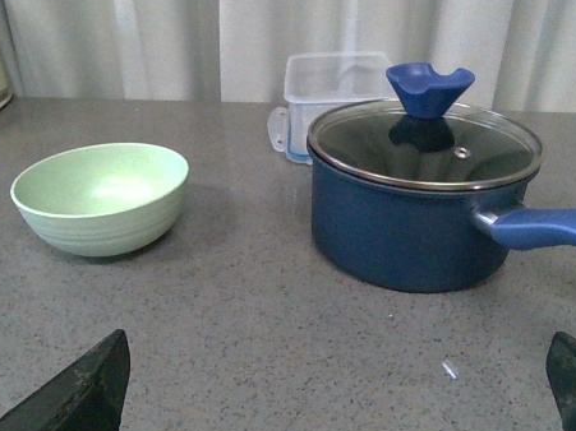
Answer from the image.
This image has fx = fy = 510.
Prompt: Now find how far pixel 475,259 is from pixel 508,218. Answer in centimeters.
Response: I'd say 5.1 centimeters.

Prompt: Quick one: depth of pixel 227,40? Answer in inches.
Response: 28.2 inches, roughly.

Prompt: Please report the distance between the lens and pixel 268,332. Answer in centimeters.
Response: I'd estimate 32.7 centimeters.

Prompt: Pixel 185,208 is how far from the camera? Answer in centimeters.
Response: I'd say 47.2 centimeters.

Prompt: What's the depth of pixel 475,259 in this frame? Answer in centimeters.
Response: Close to 34.8 centimeters.

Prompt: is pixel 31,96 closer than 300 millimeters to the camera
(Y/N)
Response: N

